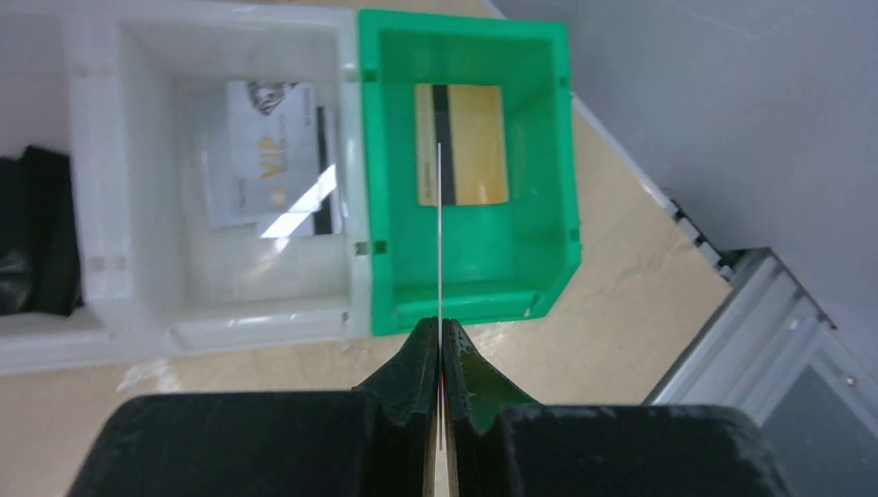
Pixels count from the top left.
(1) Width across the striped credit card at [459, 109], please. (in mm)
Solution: 64 millimeters
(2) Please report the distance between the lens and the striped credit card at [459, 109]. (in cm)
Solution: 31.9 centimeters
